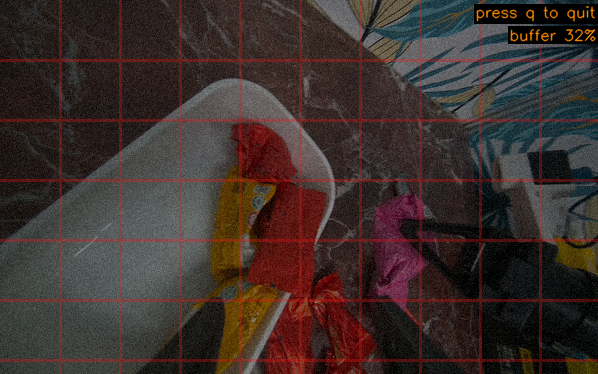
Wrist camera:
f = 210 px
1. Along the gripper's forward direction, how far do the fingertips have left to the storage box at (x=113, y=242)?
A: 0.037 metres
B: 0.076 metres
B
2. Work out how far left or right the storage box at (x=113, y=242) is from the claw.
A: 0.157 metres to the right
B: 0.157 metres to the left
B
